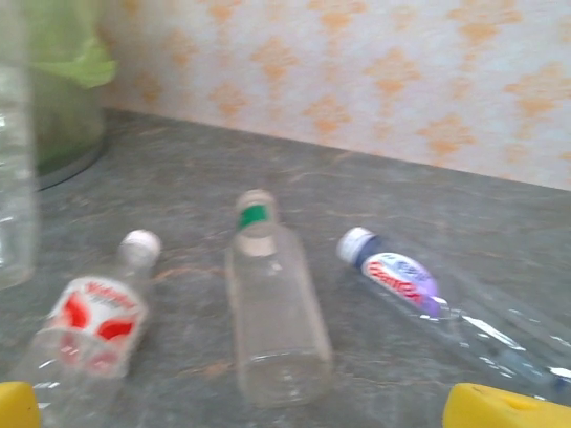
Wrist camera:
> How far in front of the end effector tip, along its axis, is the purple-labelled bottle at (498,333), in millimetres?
approximately 150mm
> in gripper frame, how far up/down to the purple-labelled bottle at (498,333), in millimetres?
down 97mm
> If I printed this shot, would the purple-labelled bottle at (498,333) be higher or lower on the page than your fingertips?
higher
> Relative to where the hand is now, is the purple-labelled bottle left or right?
right
